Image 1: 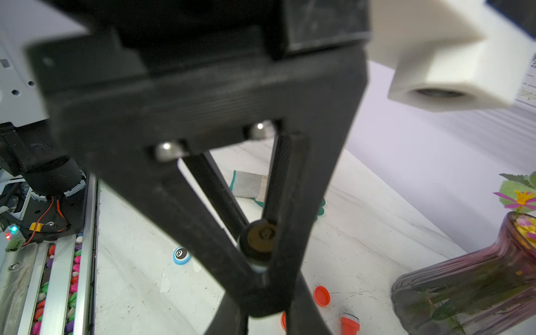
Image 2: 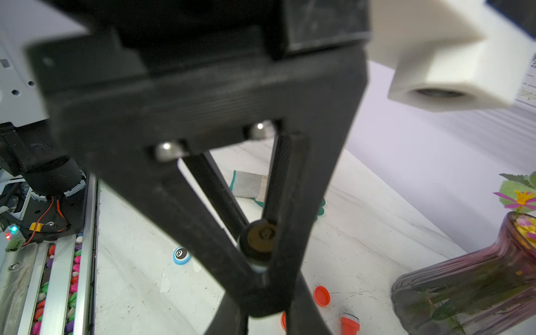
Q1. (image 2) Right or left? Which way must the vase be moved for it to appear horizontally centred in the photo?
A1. left

